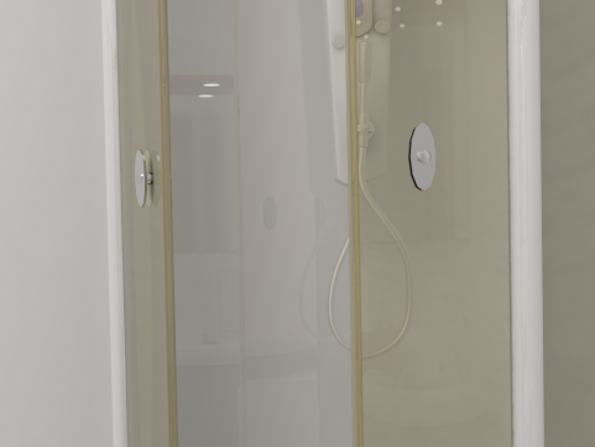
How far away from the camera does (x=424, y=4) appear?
182 centimetres

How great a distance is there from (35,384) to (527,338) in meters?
1.27

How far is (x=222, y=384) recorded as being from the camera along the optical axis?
103 inches

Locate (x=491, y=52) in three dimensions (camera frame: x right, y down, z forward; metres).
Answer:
(0.32, -0.28, 1.82)

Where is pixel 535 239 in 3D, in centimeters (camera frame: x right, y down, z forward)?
(39, 3, 180)

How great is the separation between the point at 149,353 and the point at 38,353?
0.57 meters

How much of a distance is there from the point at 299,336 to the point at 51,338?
591 millimetres

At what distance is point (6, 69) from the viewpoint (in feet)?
8.46

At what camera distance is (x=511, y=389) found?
5.91 feet

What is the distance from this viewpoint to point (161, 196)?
205 centimetres

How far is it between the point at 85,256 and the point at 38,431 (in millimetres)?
427

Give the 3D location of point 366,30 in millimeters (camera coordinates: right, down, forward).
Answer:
(113, -313, 1824)

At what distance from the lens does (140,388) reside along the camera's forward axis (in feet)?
6.98

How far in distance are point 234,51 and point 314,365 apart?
2.54 ft

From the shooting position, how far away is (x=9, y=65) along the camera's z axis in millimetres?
2578

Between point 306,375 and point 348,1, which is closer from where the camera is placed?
point 348,1

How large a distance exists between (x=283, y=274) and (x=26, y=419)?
0.70m

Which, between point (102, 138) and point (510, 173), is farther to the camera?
point (102, 138)

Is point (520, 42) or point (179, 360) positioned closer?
point (520, 42)

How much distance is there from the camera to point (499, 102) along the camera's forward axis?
5.97 feet

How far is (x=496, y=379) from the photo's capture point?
1.80m
